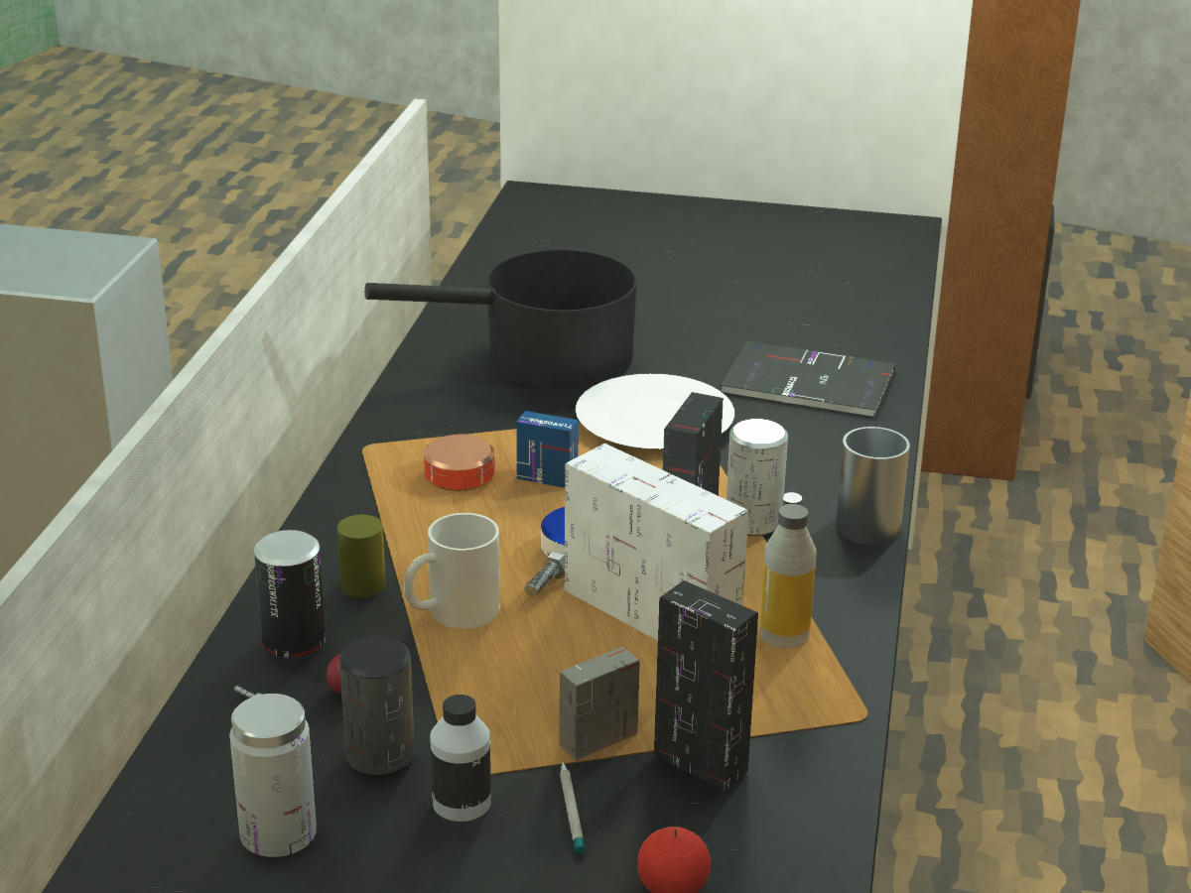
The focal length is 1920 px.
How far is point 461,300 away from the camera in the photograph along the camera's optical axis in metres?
2.504

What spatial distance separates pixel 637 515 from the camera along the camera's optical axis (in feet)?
6.469

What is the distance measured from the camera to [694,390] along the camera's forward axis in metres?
2.497

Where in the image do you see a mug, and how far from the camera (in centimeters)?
[871,485], 216.0 centimeters

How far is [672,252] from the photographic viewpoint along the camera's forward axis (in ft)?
9.592

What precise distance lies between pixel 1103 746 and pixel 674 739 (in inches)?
50.17

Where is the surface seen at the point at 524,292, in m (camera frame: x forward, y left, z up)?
(2.649, 0.098, 0.213)

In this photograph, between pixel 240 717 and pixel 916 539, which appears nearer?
pixel 240 717

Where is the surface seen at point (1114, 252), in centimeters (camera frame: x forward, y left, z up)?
(452.5, -122.5, 45.8)

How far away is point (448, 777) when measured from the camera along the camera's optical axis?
174.5 centimetres

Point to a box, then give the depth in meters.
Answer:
(598, 702), 1.829 meters

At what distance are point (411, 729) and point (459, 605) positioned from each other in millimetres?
227

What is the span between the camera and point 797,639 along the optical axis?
201.1cm

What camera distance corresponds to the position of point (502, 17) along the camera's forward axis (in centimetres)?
304.4

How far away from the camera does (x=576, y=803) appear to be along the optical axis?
1.792m

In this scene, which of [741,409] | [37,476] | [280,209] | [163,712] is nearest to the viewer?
[163,712]

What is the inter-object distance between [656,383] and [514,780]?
815 millimetres

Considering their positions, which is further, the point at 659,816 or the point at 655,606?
the point at 655,606

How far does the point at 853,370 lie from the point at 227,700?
3.339ft
